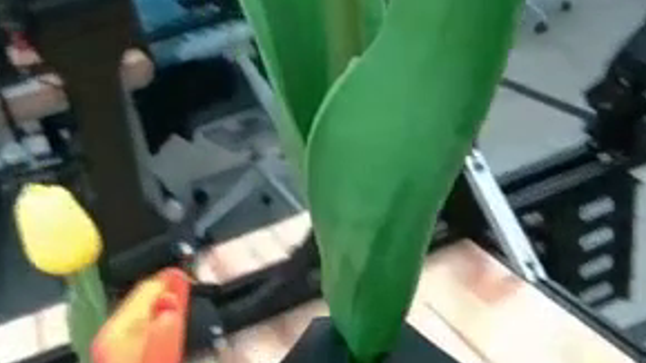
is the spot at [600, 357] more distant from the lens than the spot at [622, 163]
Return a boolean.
False

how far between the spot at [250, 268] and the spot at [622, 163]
18.5 inches

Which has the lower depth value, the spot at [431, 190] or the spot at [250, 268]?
The spot at [431, 190]

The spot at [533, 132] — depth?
118.2 inches

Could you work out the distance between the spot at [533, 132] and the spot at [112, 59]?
105.6 inches

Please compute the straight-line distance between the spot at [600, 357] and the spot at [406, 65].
24.6 inches

